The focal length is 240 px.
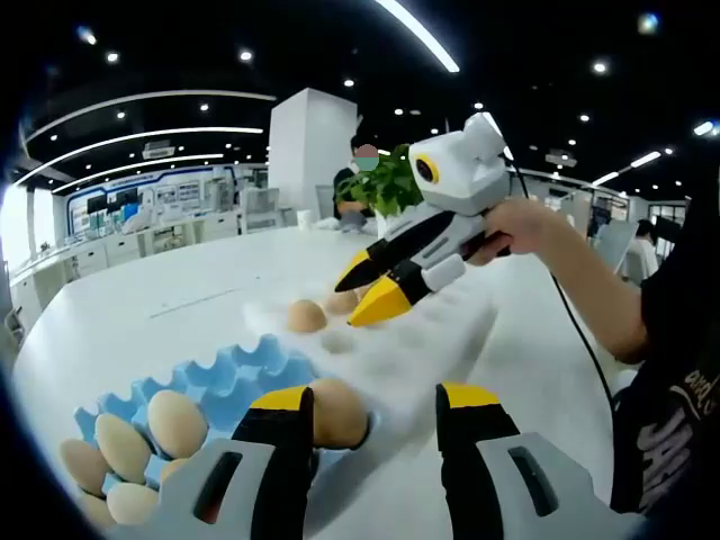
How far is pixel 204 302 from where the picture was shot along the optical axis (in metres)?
0.329

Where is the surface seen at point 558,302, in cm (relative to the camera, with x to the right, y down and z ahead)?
(36.8, 5.2, 35.5)

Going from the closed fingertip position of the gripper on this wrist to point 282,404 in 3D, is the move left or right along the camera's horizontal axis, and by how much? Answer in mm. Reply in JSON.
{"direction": "left", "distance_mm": 32}

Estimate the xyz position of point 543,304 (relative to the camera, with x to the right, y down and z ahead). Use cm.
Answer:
(31.9, 5.3, 34.9)

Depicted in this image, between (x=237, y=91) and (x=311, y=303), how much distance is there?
4.217 m

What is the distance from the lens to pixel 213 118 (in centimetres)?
313.6

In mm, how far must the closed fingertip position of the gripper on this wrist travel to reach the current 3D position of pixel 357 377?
50

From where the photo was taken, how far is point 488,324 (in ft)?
0.971

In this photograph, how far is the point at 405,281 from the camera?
0.566 ft

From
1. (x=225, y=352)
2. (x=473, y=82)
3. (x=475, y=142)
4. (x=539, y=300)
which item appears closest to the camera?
(x=475, y=142)

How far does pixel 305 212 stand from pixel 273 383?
975mm

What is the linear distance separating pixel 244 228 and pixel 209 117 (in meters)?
3.047

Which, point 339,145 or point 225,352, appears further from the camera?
point 339,145

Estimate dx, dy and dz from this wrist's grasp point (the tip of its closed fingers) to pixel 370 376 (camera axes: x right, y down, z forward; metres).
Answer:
(0.004, 0.026, 0.045)

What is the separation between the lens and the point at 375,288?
0.182 metres

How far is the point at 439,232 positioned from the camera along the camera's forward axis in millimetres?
215

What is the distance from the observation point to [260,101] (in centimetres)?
303.4

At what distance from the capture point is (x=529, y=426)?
0.438 ft

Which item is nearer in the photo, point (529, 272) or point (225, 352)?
point (225, 352)

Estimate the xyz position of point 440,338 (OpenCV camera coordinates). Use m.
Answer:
(0.071, 0.062, 0.226)

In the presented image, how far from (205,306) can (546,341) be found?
1.644 ft

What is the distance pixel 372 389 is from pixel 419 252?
0.357 feet

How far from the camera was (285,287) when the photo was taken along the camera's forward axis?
1.320ft

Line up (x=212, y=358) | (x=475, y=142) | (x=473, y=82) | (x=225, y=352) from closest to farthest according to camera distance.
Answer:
(x=475, y=142)
(x=225, y=352)
(x=212, y=358)
(x=473, y=82)

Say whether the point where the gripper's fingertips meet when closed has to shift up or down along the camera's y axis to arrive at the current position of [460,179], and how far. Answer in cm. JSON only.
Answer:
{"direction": "up", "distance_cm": 12.1}

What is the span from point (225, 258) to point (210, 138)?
231.38 inches

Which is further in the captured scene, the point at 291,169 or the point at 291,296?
the point at 291,169
